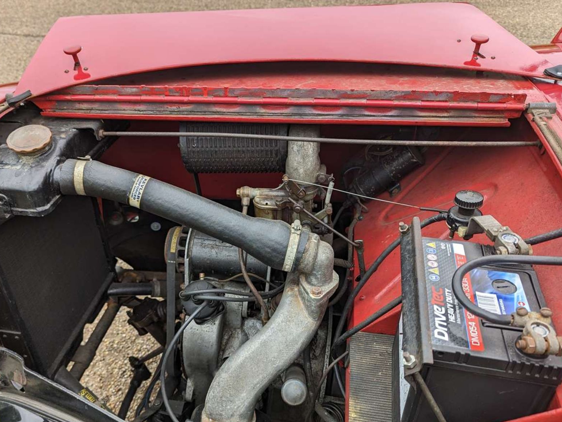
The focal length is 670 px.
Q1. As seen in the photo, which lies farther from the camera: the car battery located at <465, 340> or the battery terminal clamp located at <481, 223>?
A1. The battery terminal clamp.

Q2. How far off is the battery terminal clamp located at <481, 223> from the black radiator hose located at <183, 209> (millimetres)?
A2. 327 millimetres.

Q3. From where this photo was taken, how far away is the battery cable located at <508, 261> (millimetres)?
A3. 628 millimetres.

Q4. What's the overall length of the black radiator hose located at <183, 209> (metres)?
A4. 0.294 metres.

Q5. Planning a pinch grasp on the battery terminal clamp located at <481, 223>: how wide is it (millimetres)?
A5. 35 millimetres.

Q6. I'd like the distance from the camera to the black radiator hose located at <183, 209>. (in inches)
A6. 30.3 inches.

